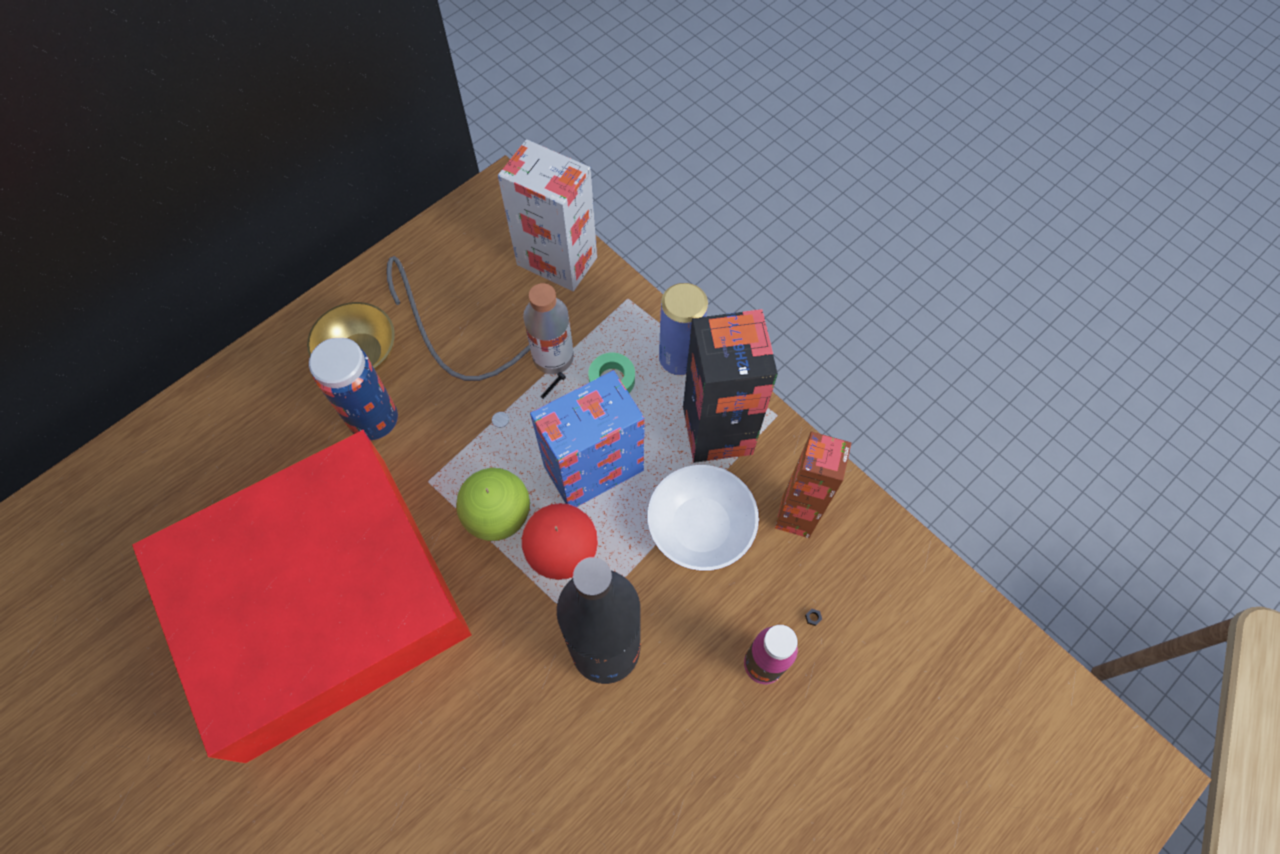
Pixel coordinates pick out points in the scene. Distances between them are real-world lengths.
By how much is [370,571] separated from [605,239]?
52.18 inches

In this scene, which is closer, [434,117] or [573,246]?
[573,246]

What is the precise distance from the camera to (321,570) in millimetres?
896

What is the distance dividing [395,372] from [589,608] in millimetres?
512

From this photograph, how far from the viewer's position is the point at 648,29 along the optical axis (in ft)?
7.731

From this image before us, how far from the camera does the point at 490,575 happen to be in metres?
0.986

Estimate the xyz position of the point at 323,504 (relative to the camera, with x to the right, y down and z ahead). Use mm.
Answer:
(-337, 83, 927)

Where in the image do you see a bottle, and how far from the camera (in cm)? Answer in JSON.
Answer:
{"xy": [548, 330], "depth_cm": 100.1}

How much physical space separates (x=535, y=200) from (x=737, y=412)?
0.343m

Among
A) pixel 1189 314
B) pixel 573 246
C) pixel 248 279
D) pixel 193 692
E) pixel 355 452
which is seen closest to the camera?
pixel 193 692

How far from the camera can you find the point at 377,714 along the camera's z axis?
0.922m

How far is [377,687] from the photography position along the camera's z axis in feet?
3.047

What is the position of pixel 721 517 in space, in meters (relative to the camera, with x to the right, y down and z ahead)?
(0.095, 0.105, 1.010)

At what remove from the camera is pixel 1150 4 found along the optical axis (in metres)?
2.400

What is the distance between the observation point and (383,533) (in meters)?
0.913

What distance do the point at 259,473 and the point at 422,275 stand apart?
32.8 cm

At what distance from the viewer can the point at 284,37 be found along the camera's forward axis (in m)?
0.994

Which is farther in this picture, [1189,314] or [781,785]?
[1189,314]
